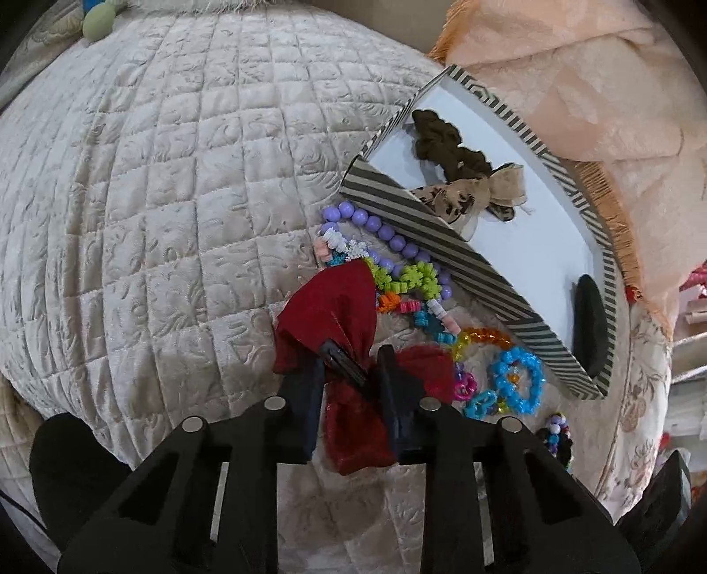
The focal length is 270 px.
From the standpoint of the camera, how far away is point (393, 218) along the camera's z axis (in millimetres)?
149

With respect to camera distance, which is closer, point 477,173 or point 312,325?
point 312,325

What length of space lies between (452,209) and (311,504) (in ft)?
0.591

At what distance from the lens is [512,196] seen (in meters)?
0.180

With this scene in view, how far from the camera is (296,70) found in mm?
178

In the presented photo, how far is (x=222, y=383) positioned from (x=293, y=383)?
4.5 cm

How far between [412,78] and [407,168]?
0.491 ft

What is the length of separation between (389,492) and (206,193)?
0.197 meters

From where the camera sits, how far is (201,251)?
0.399 ft

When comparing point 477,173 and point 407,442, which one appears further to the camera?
point 477,173

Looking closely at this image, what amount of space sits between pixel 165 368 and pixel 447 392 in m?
0.140

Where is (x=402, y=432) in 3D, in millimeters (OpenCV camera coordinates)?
(15, 41, 69)

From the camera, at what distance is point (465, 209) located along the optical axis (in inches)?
5.83

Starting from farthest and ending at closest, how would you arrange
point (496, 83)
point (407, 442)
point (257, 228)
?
point (496, 83)
point (257, 228)
point (407, 442)

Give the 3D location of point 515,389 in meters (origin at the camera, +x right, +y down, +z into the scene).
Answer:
(0.126, 0.076, 0.170)

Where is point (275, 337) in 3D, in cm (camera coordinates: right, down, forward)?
(-3.2, 2.1, 11.5)

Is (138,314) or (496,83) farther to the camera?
(496,83)

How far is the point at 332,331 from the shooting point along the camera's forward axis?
0.364 feet

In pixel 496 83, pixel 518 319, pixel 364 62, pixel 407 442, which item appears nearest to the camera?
pixel 407 442

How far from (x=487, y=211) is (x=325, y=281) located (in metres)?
0.158

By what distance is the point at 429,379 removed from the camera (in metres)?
0.127

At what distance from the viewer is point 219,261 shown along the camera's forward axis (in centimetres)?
12.4

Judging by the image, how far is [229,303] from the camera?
121 millimetres
